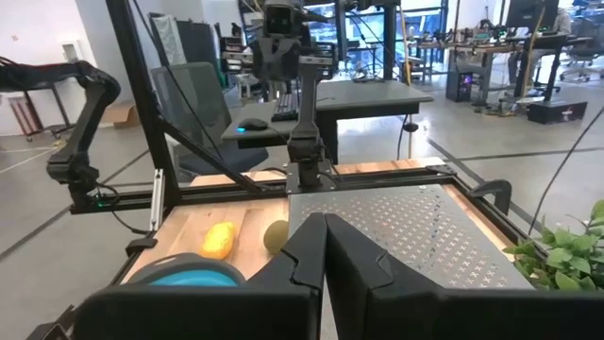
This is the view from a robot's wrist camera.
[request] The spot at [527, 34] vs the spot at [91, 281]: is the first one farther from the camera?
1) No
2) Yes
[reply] 2)
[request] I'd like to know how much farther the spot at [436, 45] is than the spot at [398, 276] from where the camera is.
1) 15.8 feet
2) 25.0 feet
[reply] 1)
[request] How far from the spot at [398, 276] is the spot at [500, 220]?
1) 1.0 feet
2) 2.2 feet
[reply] 2)
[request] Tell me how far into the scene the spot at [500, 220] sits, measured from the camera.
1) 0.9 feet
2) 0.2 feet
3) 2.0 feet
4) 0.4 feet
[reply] 3)
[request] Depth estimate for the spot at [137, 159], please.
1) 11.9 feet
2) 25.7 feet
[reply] 1)
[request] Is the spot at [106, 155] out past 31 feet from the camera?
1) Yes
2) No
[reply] 2)
